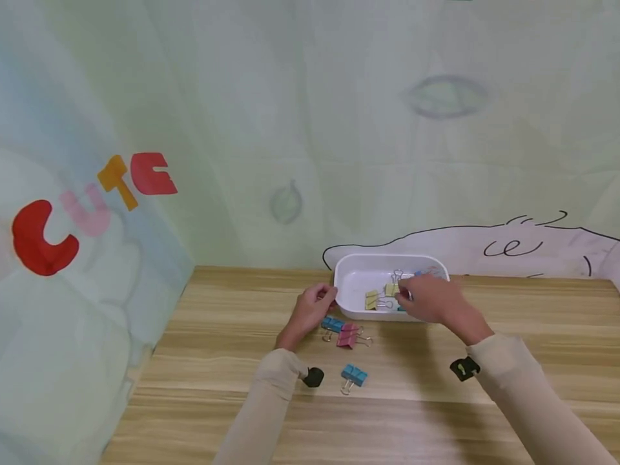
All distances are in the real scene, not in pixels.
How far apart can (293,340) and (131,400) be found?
0.312 metres

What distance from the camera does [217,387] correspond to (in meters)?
0.582

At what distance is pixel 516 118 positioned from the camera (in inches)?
17.58

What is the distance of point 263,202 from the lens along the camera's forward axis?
612 mm

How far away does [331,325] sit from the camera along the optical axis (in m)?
0.644

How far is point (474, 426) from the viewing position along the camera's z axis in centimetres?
50.3

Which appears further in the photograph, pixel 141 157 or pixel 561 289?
pixel 561 289

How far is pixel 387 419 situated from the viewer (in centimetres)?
53.2

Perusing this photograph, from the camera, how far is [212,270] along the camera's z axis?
78.2cm

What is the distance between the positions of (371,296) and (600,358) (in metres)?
0.442

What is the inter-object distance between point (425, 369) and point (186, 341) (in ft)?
1.542

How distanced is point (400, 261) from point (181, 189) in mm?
480

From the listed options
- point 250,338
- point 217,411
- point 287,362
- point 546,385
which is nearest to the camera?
point 546,385

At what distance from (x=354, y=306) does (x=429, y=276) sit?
0.227m

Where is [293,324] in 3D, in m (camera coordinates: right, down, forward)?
(-0.028, 0.180, 0.563)

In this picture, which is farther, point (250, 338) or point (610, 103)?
point (250, 338)

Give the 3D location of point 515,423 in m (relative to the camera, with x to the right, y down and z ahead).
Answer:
(0.250, 0.258, 0.366)

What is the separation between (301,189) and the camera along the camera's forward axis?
23.00 inches

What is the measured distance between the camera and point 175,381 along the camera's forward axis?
1.971ft

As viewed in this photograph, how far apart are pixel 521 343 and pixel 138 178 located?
66.1cm

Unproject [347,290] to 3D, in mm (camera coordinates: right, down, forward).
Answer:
(85, 143, 701)

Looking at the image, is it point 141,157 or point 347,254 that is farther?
point 347,254

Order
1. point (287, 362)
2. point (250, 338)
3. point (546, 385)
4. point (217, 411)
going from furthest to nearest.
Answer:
point (250, 338), point (217, 411), point (287, 362), point (546, 385)
